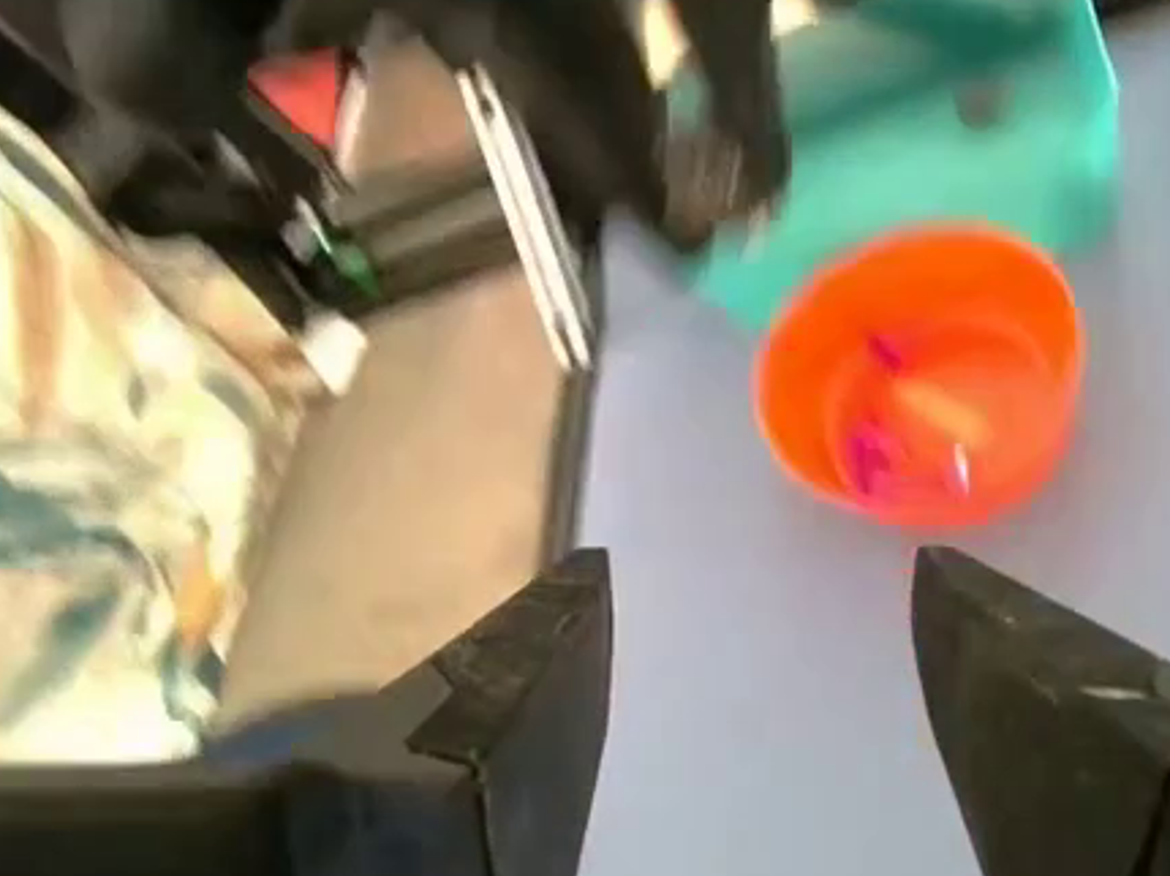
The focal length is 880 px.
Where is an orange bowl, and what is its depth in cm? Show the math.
Location: (921, 352)
Endpoints: (921, 229), (921, 526)
Size in the image = 526 − 229 = 297 px
Actual size ≈ 11.6 cm
Depth = focal length × actual size ÷ size in the image = 880 × 11.6 ÷ 297 = 34.4 cm
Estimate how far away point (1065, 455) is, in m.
0.321
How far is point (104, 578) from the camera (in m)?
1.683
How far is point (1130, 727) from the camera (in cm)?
6.2
